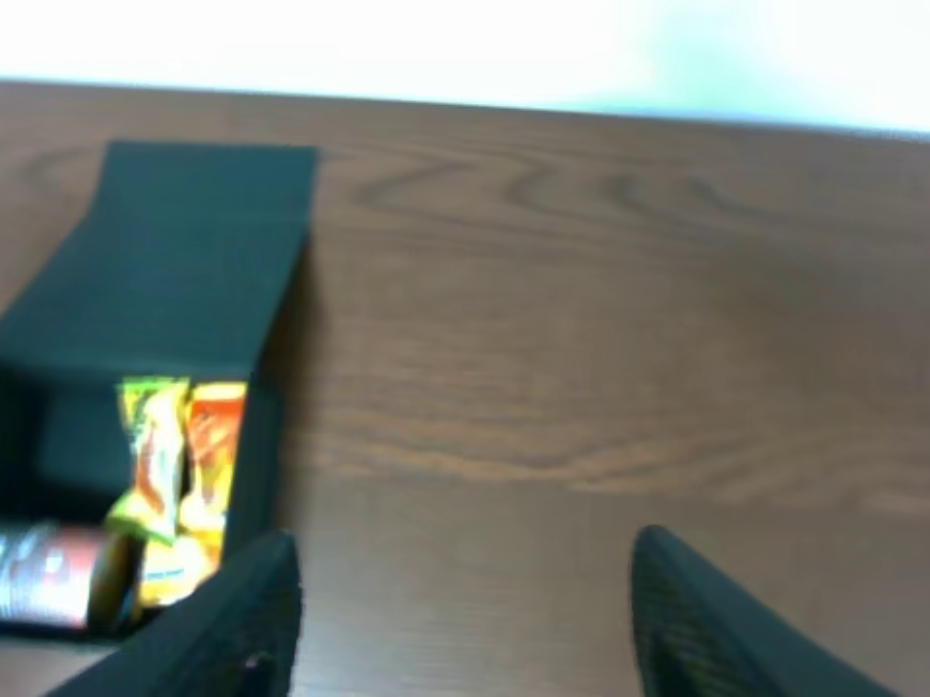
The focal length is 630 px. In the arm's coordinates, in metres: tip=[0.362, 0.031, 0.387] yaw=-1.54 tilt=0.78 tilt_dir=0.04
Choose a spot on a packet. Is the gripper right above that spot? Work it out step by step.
Packet: at (142, 515)
Where the gripper would land: (463, 578)
Error right in the image ≈ -0.228 m
Error up in the image ≈ 0.039 m
Image right, in the arm's axes = (cos(yaw), sin(yaw)) = (cos(-1.54), sin(-1.54)) = (0.031, -1.000)
Image up, in the arm's axes = (-sin(yaw), cos(yaw)) = (1.000, 0.031)
Move = error right × image right + error up × image up = -0.228 × (0.031, -1.000) + 0.039 × (1.000, 0.031) = (0.032, 0.229) m
Target = tip + move = (0.362, 0.031) + (0.032, 0.229) = (0.394, 0.260) m
Distance to move = √(0.032² + 0.229²) = 0.231 m
Lined up (within 0.02 m)? 0.231 ≥ 0.02, so no
